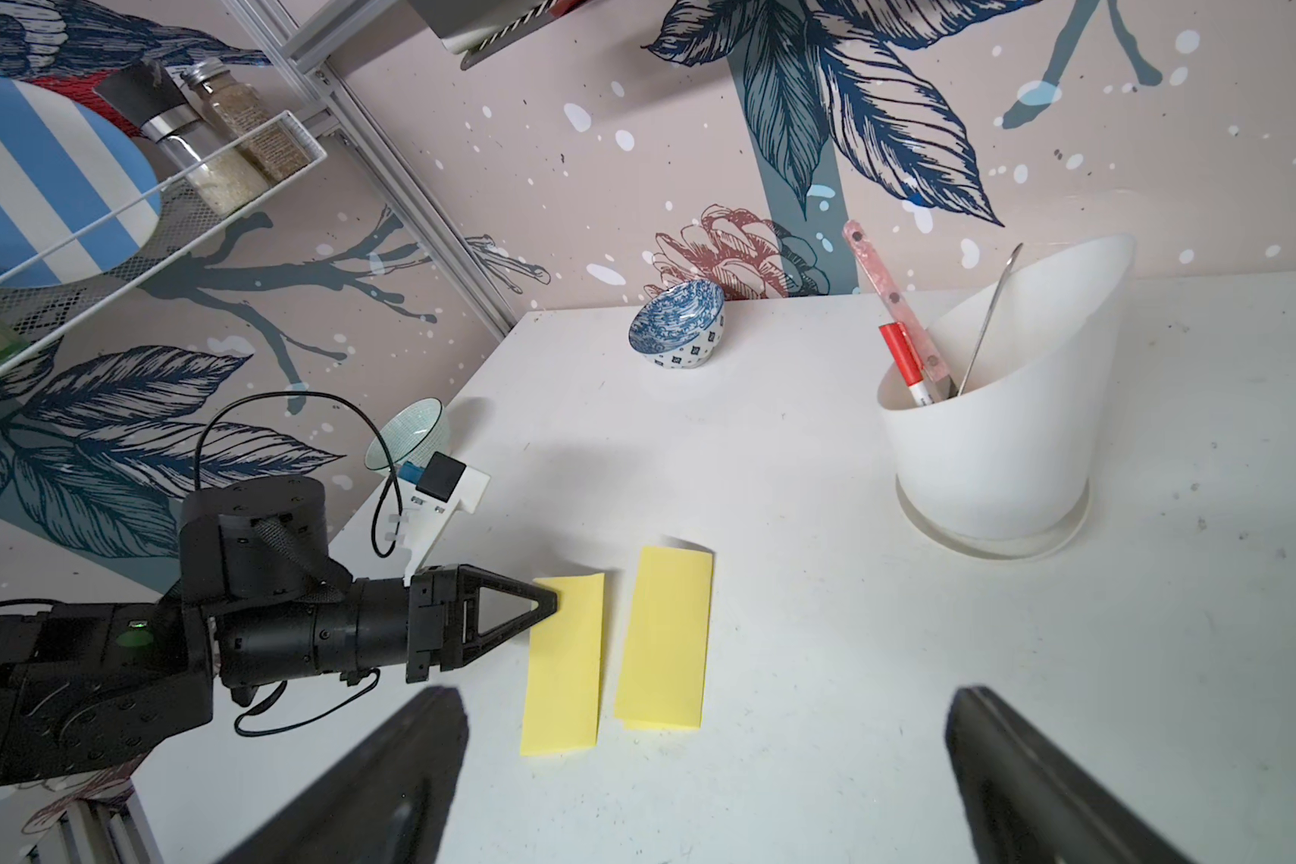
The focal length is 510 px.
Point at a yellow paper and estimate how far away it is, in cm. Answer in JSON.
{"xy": [565, 638], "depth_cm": 40.7}
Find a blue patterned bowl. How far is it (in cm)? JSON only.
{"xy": [671, 316], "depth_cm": 62.9}
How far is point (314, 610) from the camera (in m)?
0.33
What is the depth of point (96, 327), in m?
0.54
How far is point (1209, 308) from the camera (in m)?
0.39
